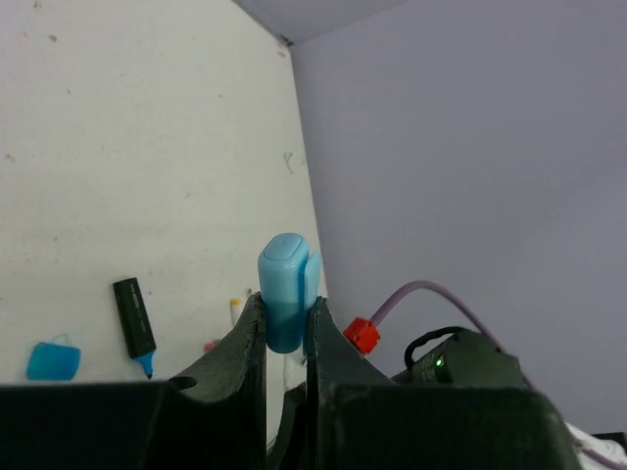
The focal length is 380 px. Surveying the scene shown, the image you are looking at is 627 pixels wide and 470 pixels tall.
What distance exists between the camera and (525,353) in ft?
2.367

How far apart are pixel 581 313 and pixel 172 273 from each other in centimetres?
69.5

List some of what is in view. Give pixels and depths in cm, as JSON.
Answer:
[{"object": "blue marker cap", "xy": [287, 279], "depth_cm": 12.8}, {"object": "black marker", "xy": [134, 315], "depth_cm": 35.8}]

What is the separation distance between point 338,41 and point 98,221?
0.682m

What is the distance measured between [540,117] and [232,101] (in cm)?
55.0

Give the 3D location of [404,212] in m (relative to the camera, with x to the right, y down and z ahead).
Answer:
(0.176, -0.052, 0.796)

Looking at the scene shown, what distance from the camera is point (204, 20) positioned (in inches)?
21.95

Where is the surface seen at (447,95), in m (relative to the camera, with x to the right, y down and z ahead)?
(0.253, -0.283, 0.754)

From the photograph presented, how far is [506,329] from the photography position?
2.399 ft

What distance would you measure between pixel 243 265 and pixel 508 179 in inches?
20.45

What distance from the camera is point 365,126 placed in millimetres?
818

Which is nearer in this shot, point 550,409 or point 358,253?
point 550,409

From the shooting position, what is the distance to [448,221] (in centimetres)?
76.4

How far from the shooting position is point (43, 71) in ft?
1.070

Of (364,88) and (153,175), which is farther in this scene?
(364,88)

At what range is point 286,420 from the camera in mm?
295

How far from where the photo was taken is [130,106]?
407 mm

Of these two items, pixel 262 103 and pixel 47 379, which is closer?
pixel 47 379
